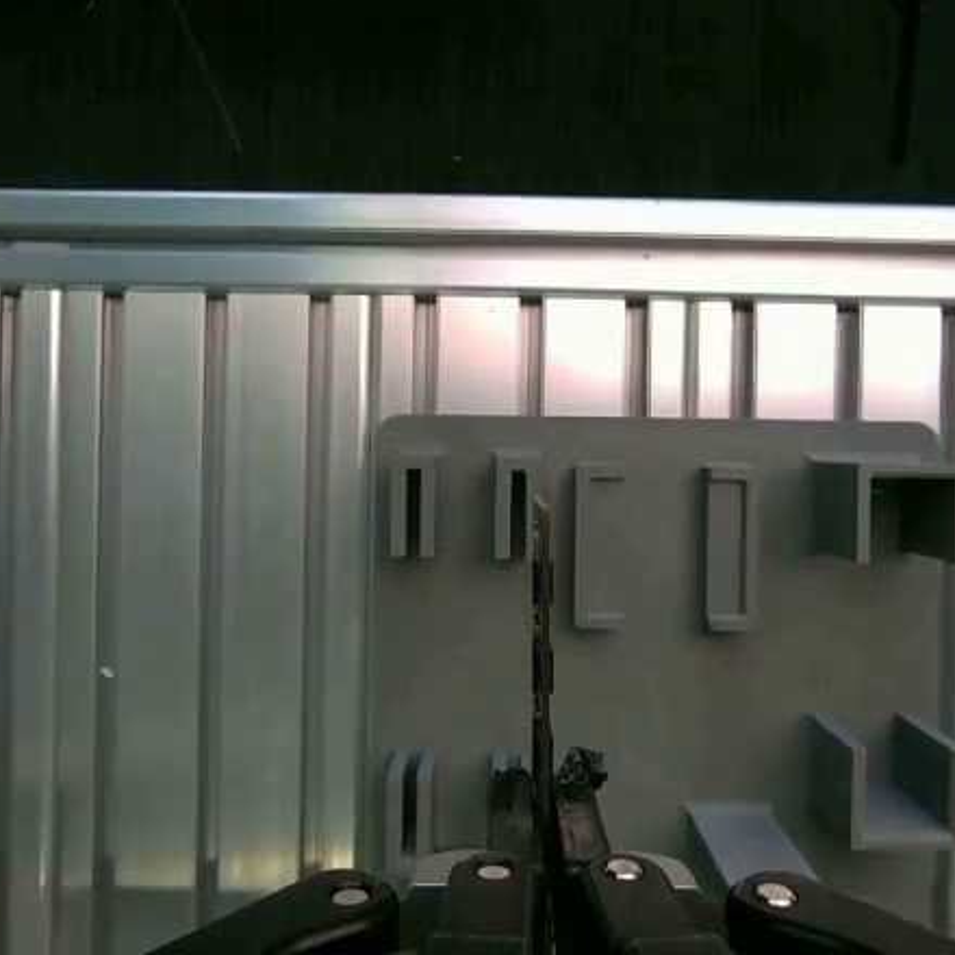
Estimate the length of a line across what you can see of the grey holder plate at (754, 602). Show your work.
Actual size ≈ 20.9 cm
Edge pixels: (373, 656), (939, 671)
Size in the image = √((939 − 373)² + (671 − 656)²) = 566 px
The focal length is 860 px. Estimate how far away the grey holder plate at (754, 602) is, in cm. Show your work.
Depth = focal length × actual size / size in the image = 860 × 20.9 / 566 = 31.8 cm
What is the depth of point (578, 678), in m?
0.315
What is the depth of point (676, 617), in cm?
31.4
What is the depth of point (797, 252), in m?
0.321
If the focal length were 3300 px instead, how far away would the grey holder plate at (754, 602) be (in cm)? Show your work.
Depth = focal length × actual size / size in the image = 3300 × 20.9 / 566 = 121.9 cm
